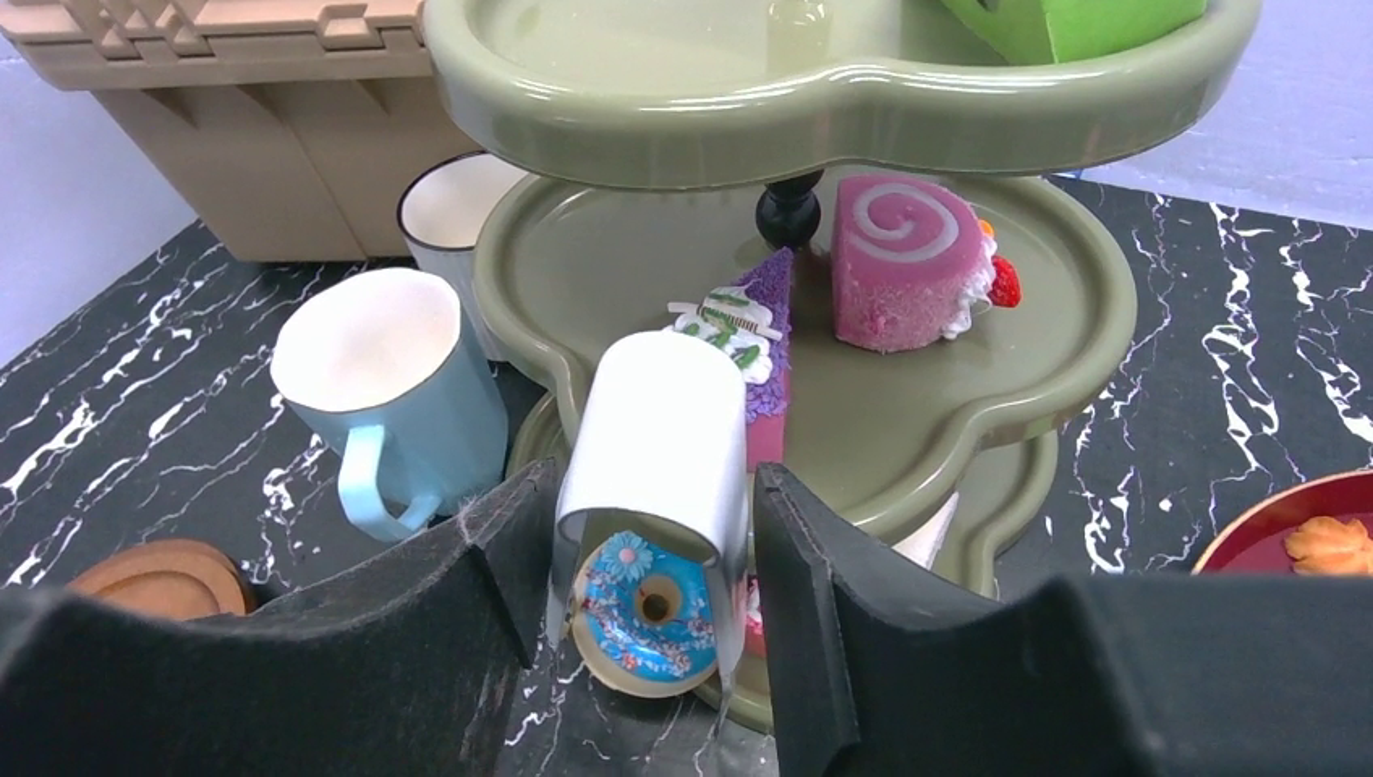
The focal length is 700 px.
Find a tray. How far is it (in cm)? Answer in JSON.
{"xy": [622, 93], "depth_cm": 12.8}
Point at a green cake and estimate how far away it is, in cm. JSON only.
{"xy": [1037, 31], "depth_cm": 12.6}
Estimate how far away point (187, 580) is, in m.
0.321
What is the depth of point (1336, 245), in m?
0.440
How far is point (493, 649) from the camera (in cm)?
9.8
